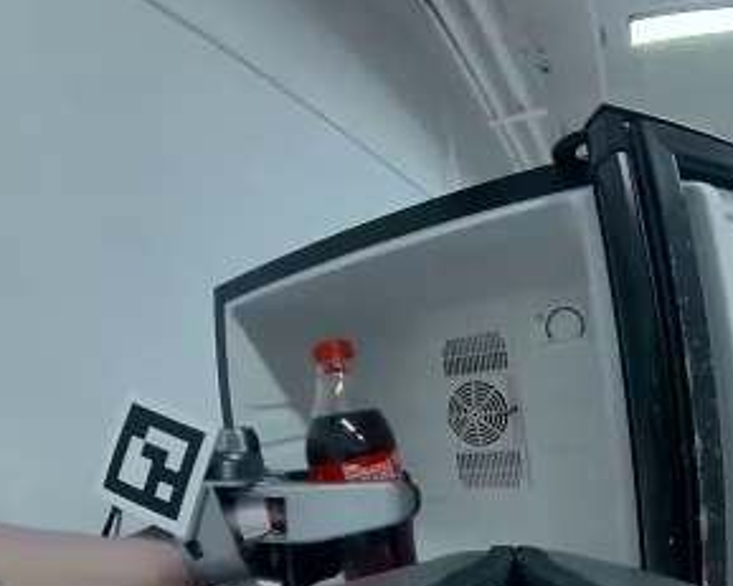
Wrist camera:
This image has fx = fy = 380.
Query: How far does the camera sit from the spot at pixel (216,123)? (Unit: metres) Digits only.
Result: 1.1
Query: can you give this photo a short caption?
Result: a gripper with a bottle of cola at an open mini fridge.
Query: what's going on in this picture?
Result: a gripper is holding a bottle of dark soda in front of an open fridge with a white interior, and there's a black and white square marker on the left.
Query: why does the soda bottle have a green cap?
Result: the cap on the bottle is actually red, not green.
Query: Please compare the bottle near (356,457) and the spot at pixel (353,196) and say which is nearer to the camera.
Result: bottle near (356,457)
